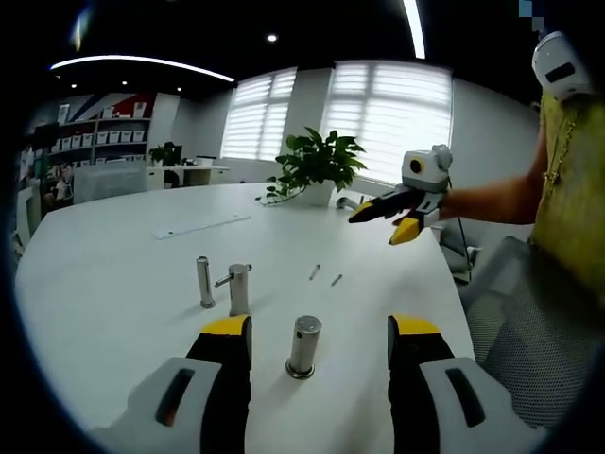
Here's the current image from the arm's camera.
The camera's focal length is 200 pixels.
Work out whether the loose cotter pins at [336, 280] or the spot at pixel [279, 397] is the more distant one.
the loose cotter pins at [336, 280]
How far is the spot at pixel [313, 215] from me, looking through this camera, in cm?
73.4 cm
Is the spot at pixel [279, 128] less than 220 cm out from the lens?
no
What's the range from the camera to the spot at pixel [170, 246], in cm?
31.3 cm
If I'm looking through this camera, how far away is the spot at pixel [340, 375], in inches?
6.0 in
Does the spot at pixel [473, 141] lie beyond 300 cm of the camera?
no
